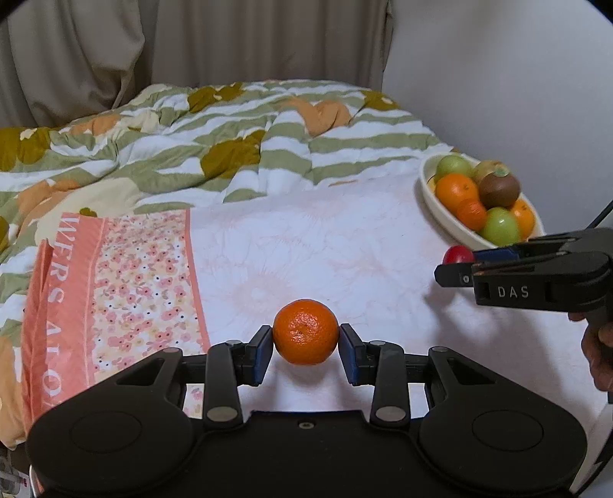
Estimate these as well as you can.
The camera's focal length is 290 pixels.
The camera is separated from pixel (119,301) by 22 cm.
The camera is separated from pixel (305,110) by 77 cm.
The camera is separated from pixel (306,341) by 14 cm.
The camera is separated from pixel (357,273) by 26 cm.
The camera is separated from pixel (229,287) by 24 cm.
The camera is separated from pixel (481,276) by 14 cm.
